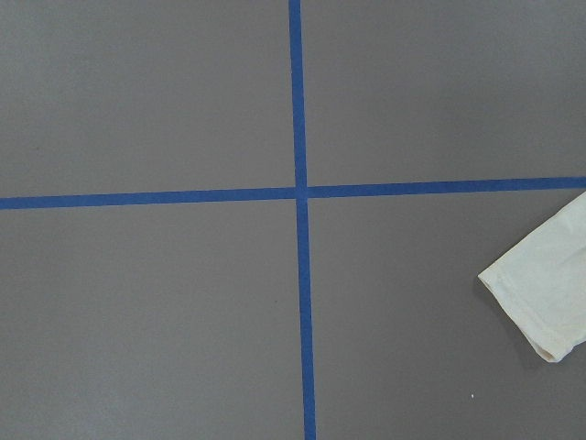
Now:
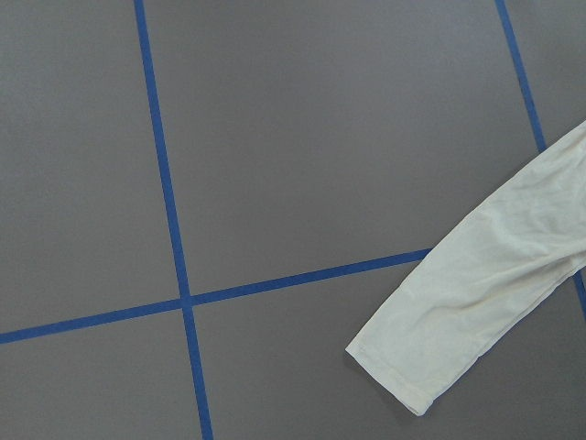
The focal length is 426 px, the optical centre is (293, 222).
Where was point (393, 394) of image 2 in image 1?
[525, 334]
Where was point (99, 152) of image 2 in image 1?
[222, 1]
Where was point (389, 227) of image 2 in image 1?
[556, 143]
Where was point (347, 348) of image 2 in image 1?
[481, 275]
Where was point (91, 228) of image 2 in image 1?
[204, 91]
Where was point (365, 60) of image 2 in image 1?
out of view
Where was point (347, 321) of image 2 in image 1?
[485, 244]
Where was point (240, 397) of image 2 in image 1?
[348, 307]
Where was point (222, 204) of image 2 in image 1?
[359, 85]
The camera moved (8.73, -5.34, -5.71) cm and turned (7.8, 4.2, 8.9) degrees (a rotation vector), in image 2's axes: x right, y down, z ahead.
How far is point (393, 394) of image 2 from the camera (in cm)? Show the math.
Match in image 1: (525, 334)
Lens distortion: small
Corrected for the turn = (525, 334) rotated by (-7.8, -4.2, -8.9) degrees = (513, 357)
Parallax in x = 513 - 393 = 120 px
Pixels from centre = 513 - 293 = 220 px
Depth = (focal length * move right - pixels from centre * move ahead) / parallax = (426 * 8.73 - 220 * (-5.71)) / 120 = (3718.98 - (-1256.2)) / 120 = 4975.18 / 120 = 41.5 cm
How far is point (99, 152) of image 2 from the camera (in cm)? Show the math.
Match in image 1: (222, 1)
Lens distortion: small
Corrected for the turn = (222, 1) rotated by (-7.8, -4.2, -8.9) degrees = (167, 82)
Parallax in y = 82 - 152 = -70 px
Pixels from centre = 82 - 222 = -140 px
Depth = (focal length * move down - pixels from centre * move ahead) / parallax = (426 * (-5.34) - (-140) * (-5.71)) / (-70) = (-2274.84 - 799.4) / (-70) = -3074.24 / (-70) = 43.9 cm
